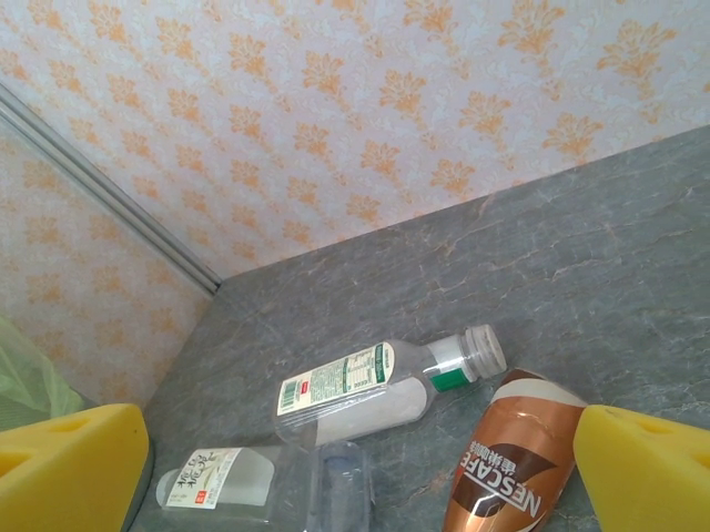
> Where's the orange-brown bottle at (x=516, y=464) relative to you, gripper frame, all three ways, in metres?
0.090 m to the right, then 0.141 m down, then 0.103 m forward
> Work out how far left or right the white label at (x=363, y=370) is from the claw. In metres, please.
0.003 m to the right
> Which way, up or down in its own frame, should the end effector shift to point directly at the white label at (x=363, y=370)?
down
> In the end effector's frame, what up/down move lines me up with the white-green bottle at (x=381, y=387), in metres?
0.167 m down
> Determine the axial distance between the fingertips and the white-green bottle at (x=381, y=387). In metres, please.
0.197 m
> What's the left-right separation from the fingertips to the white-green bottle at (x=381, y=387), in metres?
0.017 m to the right
